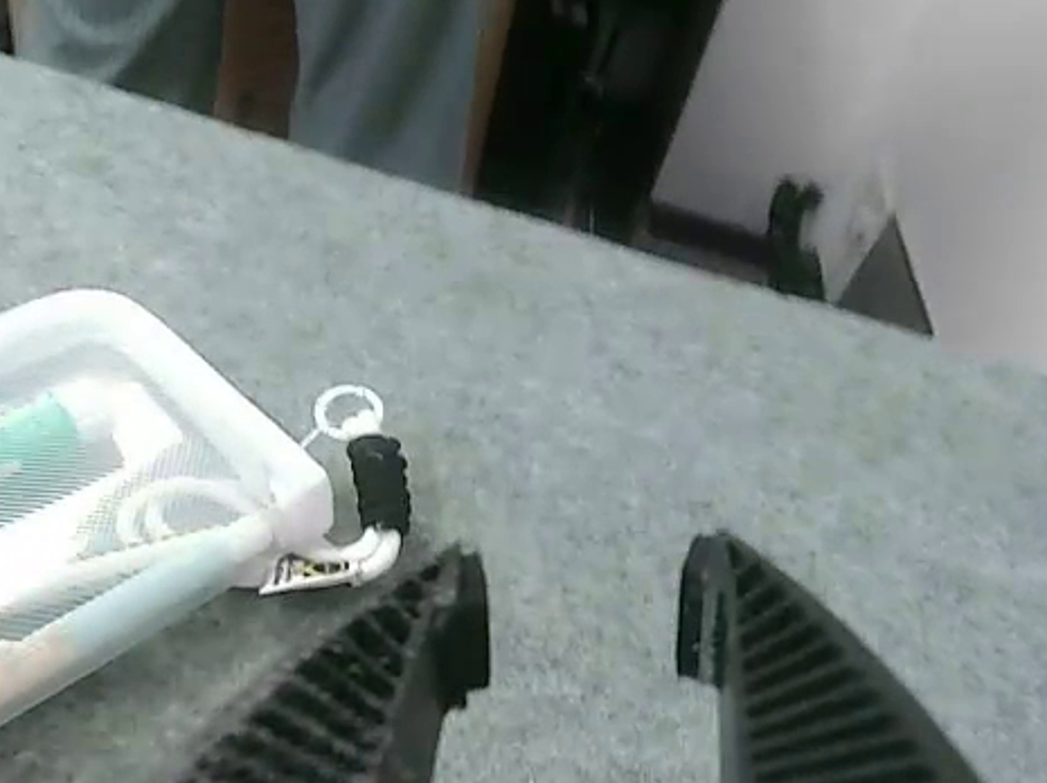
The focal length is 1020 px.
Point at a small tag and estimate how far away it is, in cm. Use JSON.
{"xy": [293, 572], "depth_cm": 31.6}
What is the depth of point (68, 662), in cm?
27.9
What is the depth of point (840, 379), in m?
0.46
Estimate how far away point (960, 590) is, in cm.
38.9
